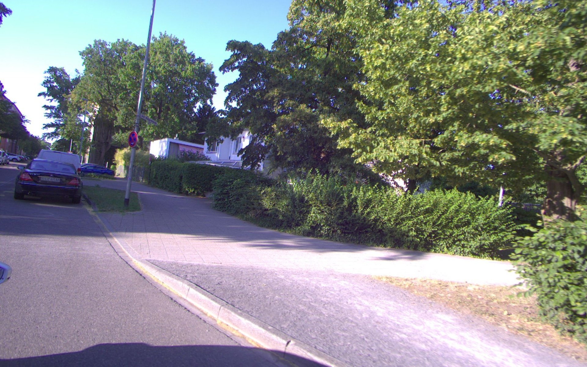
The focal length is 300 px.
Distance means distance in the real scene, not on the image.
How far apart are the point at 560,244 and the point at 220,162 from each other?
2307 cm

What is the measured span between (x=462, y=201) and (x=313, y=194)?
5.31m

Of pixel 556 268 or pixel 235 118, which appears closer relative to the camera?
pixel 556 268

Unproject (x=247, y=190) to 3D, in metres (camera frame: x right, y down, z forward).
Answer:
(-2.07, -0.03, 13.28)

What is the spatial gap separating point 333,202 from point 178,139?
4751cm

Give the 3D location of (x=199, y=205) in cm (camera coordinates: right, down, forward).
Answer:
(-528, 73, 1678)

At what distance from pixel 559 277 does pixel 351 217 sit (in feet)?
21.8

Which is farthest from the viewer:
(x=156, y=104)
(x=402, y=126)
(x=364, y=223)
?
(x=156, y=104)

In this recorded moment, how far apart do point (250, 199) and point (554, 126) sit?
10835 millimetres

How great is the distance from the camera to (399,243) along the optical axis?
10007mm

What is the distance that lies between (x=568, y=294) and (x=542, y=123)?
2015 mm

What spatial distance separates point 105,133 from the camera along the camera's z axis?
66.8m

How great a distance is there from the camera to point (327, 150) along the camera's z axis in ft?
36.3

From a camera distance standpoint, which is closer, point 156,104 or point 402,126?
point 402,126

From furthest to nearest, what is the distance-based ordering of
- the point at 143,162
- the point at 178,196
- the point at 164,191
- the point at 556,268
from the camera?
the point at 143,162
the point at 164,191
the point at 178,196
the point at 556,268

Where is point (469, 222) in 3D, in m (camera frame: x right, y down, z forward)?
(5.94, 1.00, 10.30)

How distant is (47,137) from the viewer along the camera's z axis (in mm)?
69283

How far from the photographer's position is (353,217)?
1005 cm

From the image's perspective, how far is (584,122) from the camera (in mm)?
3159

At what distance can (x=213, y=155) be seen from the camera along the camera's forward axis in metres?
29.5

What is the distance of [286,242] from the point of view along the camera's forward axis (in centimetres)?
862

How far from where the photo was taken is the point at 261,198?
1184cm

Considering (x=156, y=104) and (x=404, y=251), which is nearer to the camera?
(x=404, y=251)
